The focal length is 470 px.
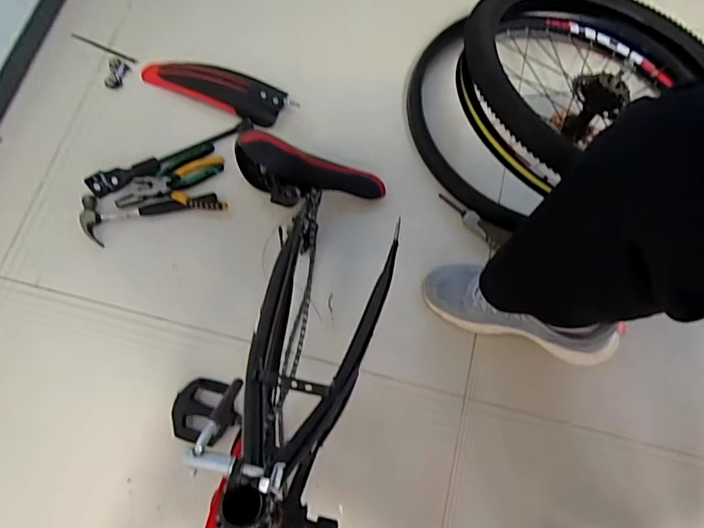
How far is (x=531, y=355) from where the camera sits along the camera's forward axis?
2.425ft

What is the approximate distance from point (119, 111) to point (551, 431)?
0.925m

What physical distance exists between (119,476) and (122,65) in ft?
2.337

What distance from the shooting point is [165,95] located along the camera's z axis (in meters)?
0.871

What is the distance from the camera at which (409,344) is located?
29.73 inches

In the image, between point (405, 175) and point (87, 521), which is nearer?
point (87, 521)

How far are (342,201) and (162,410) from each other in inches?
17.48

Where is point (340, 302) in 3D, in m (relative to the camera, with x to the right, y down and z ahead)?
(-0.019, 0.064, 0.779)

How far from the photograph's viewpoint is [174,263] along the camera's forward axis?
0.787m

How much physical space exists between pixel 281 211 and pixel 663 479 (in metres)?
0.707

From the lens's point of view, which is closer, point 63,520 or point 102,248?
point 63,520

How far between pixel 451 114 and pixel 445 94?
38mm

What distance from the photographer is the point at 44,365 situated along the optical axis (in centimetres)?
75.6

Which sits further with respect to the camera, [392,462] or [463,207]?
[463,207]

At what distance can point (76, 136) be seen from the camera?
0.877m

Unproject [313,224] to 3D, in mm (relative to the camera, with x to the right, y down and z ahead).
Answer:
(-59, -61, 730)

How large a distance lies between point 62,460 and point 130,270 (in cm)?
30.0

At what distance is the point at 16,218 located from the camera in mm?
817

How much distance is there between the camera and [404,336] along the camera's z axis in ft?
2.486

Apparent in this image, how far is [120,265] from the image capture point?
78.5 centimetres

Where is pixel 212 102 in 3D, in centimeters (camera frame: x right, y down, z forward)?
(-25.0, -29.1, 85.2)
